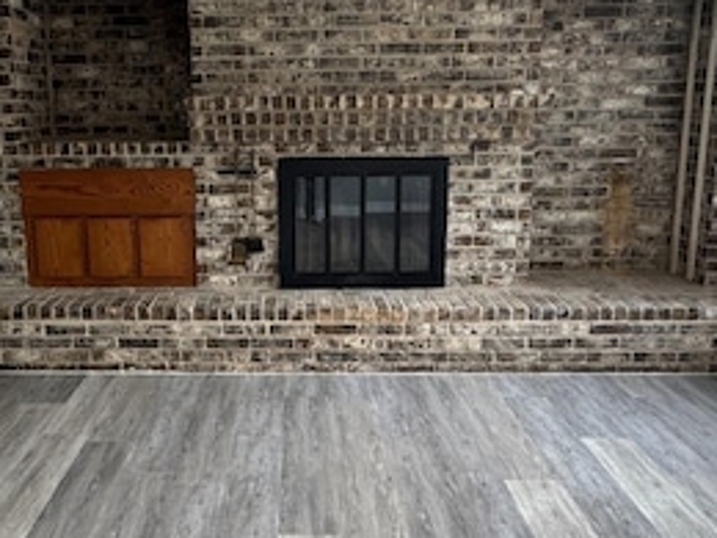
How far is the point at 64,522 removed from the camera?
2.40 m

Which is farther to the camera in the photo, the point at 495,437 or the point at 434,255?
the point at 434,255

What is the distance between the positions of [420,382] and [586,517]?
1.34m

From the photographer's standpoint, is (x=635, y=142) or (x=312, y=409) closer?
(x=312, y=409)

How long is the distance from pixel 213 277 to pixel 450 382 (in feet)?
5.26

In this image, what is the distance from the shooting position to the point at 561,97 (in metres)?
4.65

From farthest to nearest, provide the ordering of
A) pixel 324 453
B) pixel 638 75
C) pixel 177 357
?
pixel 638 75 > pixel 177 357 > pixel 324 453

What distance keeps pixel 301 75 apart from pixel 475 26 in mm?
1091

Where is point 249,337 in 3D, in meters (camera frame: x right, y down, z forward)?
(-0.68, 0.39, 3.89)

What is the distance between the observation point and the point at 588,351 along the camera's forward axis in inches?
159

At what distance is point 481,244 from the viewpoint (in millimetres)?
4397

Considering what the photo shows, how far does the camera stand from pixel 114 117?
435 centimetres

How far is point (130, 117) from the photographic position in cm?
436

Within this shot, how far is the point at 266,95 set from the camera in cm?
402

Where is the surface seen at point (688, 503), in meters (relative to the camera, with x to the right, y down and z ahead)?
(1.22, 0.88, 2.76)

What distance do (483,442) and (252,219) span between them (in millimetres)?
1954

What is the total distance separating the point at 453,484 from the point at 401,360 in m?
1.21

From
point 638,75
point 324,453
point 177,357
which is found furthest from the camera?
point 638,75

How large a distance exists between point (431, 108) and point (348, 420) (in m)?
1.99

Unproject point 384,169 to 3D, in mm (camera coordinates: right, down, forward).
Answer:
(124, -645, 4232)

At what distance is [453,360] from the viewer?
3985mm

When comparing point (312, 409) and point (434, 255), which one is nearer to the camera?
point (312, 409)

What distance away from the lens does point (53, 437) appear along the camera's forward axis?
3015 millimetres
